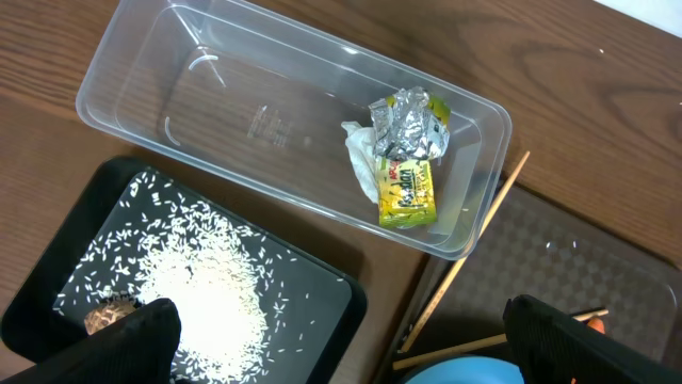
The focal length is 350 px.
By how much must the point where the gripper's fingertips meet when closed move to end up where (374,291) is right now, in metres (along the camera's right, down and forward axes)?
(0.033, 0.067, 0.259)

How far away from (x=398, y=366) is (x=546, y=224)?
217mm

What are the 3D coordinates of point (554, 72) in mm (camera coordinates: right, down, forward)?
(243, -139, 394)

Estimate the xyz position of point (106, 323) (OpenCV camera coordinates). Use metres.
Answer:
(-0.212, 0.117, 0.306)

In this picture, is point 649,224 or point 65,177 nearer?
point 65,177

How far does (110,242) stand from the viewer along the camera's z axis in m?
0.332

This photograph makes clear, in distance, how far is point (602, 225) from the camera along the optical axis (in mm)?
383

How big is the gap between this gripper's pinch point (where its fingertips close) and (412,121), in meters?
0.199

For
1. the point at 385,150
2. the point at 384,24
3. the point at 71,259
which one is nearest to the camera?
the point at 385,150

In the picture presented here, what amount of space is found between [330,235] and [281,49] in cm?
18.3

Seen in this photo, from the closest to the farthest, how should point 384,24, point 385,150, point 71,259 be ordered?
point 385,150 < point 71,259 < point 384,24

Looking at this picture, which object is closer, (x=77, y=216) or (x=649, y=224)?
(x=77, y=216)

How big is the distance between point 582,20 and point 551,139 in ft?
0.494

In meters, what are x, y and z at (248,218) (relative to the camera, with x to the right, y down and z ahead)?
(-0.096, 0.025, 0.350)

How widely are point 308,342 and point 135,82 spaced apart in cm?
28.6

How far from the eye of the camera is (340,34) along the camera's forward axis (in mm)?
375

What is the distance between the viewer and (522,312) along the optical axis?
8.9 centimetres

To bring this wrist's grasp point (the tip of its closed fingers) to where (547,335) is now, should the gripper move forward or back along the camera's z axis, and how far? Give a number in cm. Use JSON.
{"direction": "back", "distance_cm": 1.7}

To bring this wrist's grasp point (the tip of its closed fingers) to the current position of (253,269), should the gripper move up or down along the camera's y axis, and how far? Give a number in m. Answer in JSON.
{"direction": "down", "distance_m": 0.042}

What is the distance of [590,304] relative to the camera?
371mm

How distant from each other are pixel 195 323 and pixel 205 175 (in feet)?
0.475

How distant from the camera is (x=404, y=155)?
282 mm

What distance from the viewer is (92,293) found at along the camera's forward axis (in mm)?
327

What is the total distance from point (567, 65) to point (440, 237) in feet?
0.881

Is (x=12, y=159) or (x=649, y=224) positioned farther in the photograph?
(x=649, y=224)

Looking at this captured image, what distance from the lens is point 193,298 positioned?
1.096 ft

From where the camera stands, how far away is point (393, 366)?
0.346 metres
